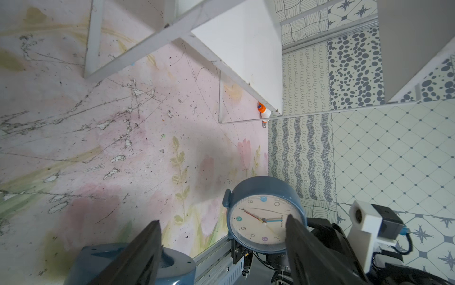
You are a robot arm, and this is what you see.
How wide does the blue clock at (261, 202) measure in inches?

4.9 in

